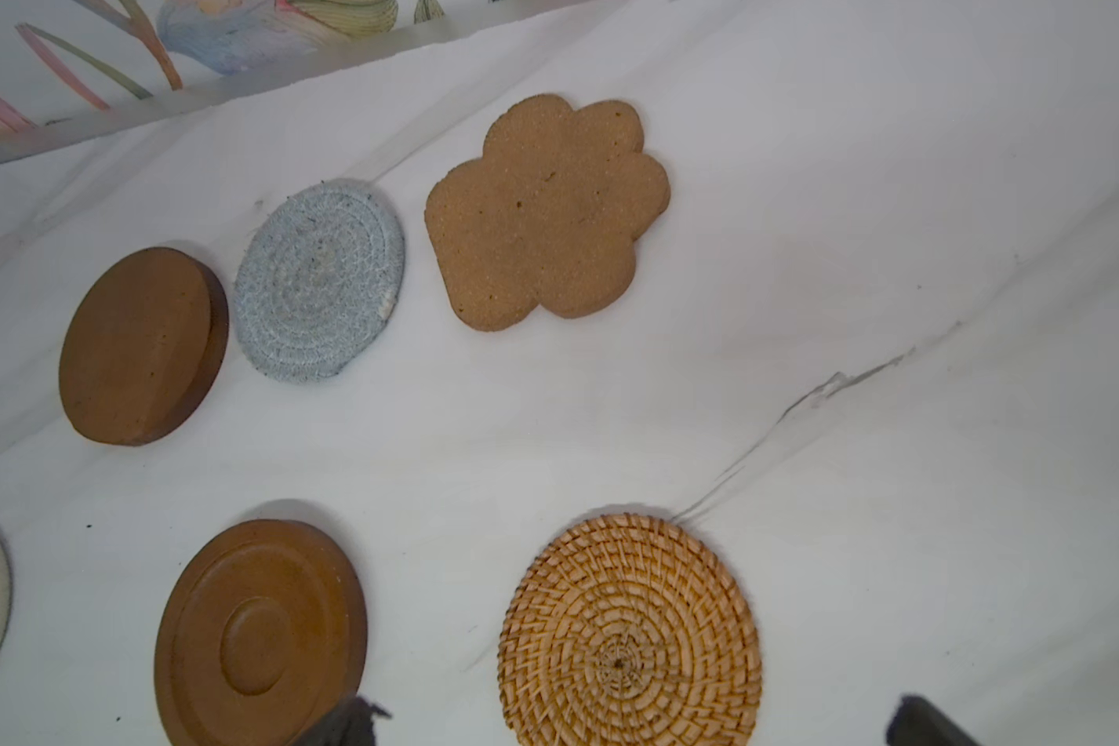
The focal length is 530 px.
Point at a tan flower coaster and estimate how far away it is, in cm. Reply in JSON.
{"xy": [539, 216], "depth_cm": 25.7}
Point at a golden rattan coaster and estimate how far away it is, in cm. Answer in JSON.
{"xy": [627, 638], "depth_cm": 21.3}
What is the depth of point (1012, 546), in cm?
19.3
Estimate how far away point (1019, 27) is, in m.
0.230
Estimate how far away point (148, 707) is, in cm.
26.0
